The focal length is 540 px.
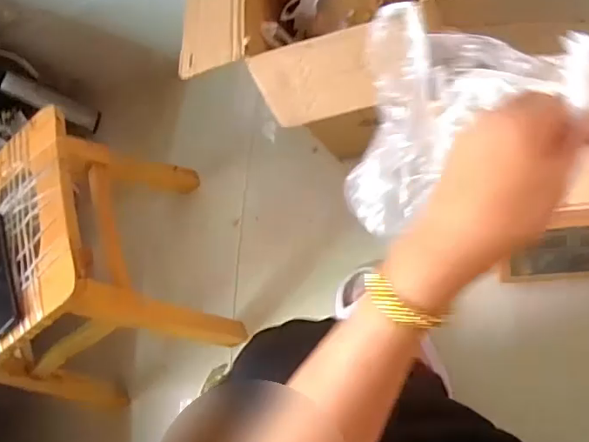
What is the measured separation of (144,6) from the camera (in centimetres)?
105.6

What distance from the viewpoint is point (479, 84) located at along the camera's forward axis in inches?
15.14

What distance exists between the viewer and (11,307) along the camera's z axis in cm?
61.8

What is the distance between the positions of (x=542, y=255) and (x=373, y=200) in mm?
378

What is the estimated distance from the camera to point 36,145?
0.69m

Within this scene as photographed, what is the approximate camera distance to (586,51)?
0.26 metres

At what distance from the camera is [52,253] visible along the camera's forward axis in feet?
2.02

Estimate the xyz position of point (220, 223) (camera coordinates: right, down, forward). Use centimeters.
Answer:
(-13.7, 0.4, 98.3)

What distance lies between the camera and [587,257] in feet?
2.13

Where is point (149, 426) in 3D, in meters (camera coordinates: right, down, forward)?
(-0.295, 0.385, 0.963)

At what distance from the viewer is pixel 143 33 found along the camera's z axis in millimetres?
1063

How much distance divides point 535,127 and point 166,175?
0.79m

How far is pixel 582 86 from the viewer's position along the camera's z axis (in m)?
0.26

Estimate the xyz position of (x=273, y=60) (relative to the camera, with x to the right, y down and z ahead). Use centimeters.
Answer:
(-2.9, -18.5, 61.0)
